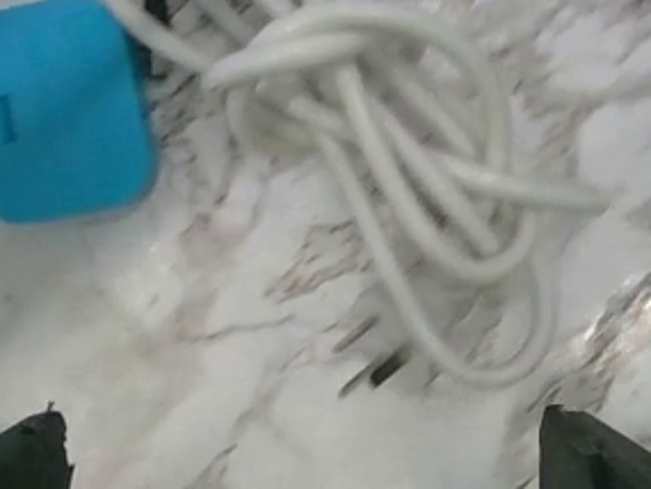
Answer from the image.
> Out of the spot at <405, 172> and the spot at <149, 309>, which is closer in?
the spot at <405, 172>
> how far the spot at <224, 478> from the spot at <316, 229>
around 8.8 cm
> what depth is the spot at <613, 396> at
around 28.1 cm
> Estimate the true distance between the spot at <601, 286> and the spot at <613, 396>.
around 3.5 cm
